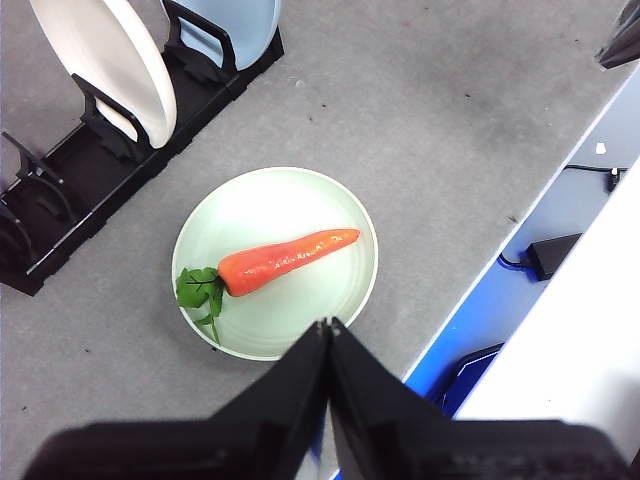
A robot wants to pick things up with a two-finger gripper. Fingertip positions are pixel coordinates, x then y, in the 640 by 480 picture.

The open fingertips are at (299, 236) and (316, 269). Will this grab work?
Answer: Yes

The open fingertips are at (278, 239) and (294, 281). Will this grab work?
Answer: Yes

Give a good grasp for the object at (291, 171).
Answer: [[260, 241], [285, 288]]

